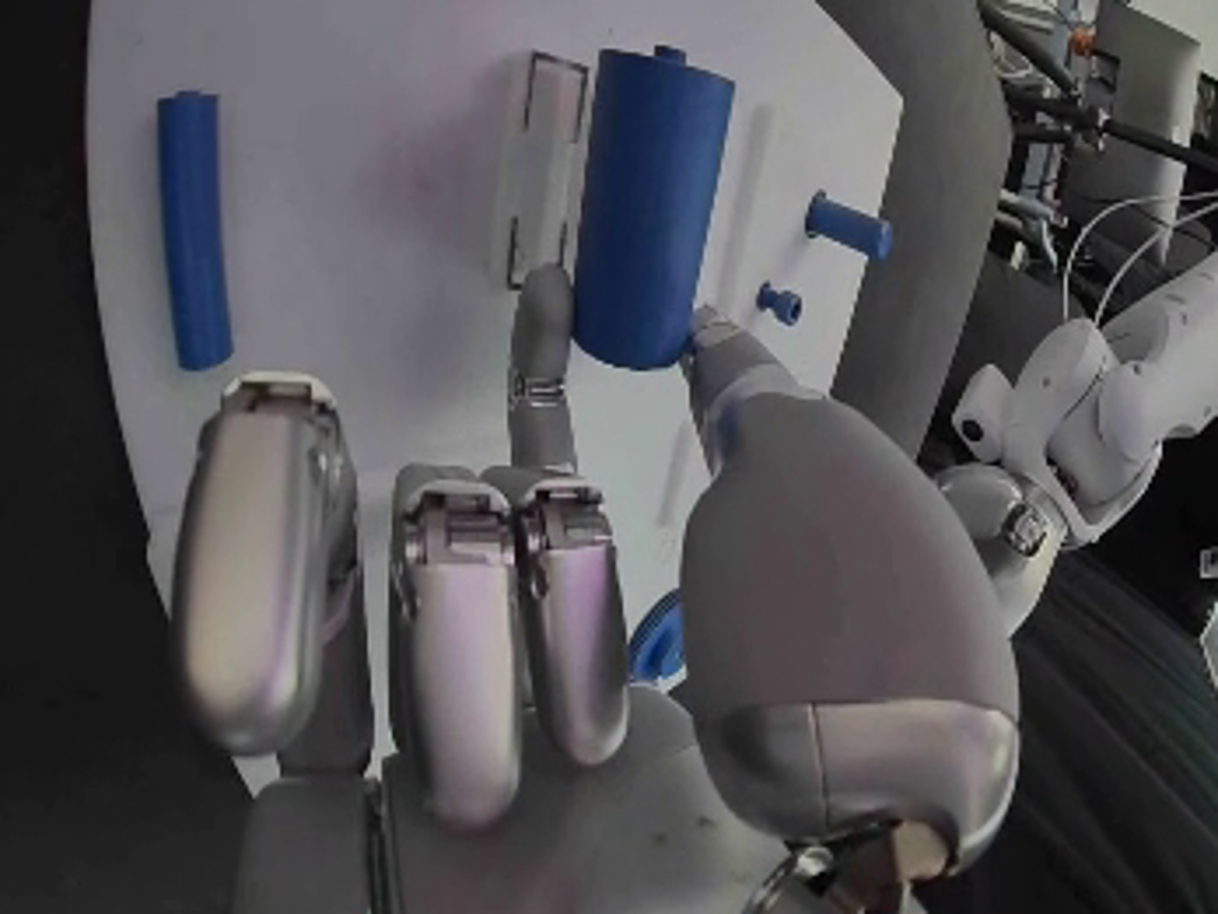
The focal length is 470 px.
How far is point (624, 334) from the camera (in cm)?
11.2
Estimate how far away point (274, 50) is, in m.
0.081
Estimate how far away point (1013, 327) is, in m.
1.055
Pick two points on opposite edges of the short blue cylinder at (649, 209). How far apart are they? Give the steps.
Real size ≈ 3.0 cm
Edges: (581, 201), (710, 217)
Size in the image = √((710 − 581)² + (217 − 201)²) = 130 px
